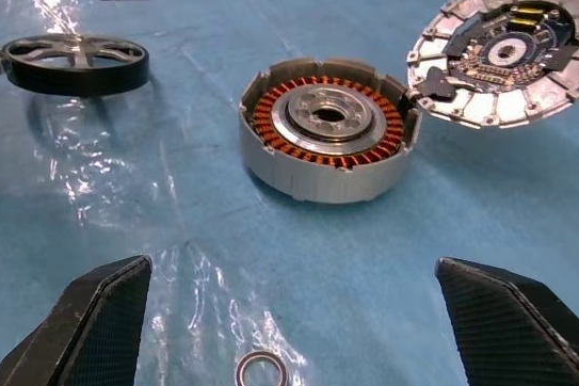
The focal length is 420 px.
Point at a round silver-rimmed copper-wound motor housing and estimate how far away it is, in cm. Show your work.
Location: (328, 128)
Endpoints: (240, 128), (417, 133)
Size in the image = √((417 - 240)² + (133 - 128)²) = 177 px
True size ≈ 8.6 cm
Distance = focal length × true size / size in the image = 420 × 8.6 / 177 = 20.4 cm
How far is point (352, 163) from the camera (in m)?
0.20
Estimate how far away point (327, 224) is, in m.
0.21
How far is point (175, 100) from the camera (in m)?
0.27
